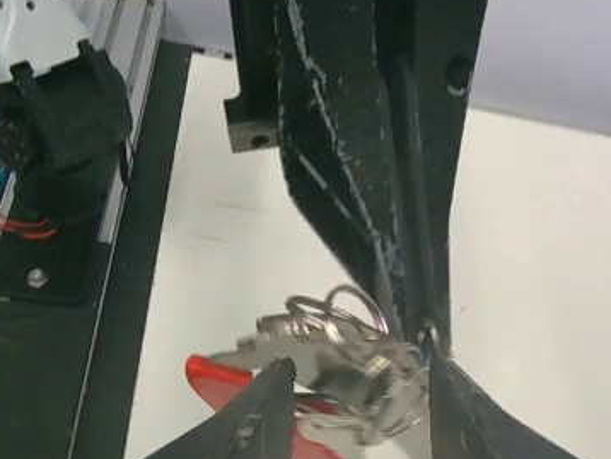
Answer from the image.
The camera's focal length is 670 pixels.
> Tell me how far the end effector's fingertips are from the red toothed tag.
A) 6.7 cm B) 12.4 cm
A
